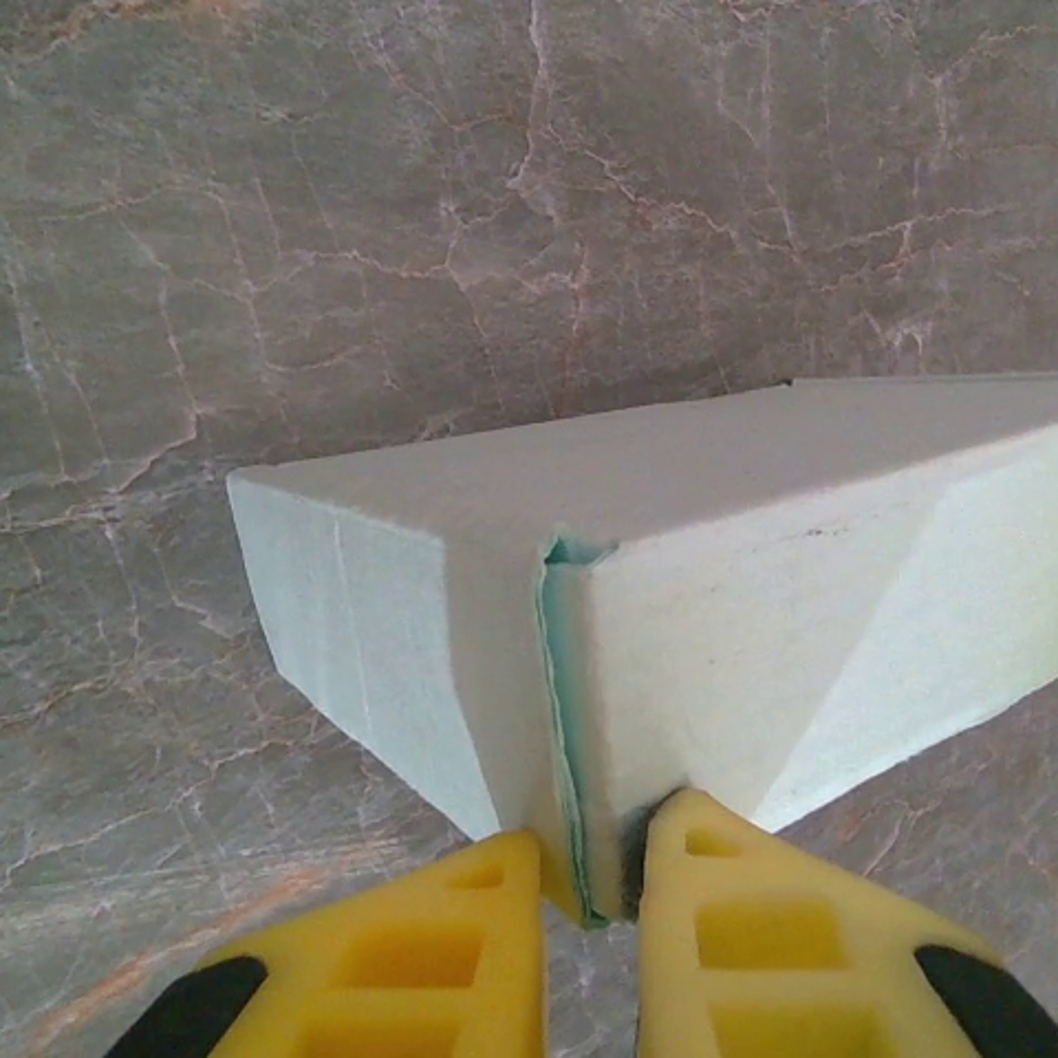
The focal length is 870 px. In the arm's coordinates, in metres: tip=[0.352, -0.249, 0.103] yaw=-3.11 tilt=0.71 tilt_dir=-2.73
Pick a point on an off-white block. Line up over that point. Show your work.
Off-white block: at (829, 574)
Spot straight below the gripper: (586, 852)
Offset right in the image ≈ 0.028 m
Offset up in the image ≈ 0.028 m
Image right, in the arm's axes = (cos(yaw), sin(yaw)) = (cos(-3.11), sin(-3.11)) = (-1.000, -0.032)
Image up, in the arm's axes = (-sin(yaw), cos(yaw)) = (0.032, -1.000)
Move = offset right · image right + offset up · image up = 0.028 · (-1.000, -0.032) + 0.028 · (0.032, -1.000) = (-0.027, -0.029) m
Target = tip + move = (0.352, -0.249) + (-0.027, -0.029) = (0.325, -0.278) m
Length of the move = √((-0.027)² + (-0.029)²) = 0.040 m
Lined up already (within 0.02 m)? 0.040 ≥ 0.02, so no
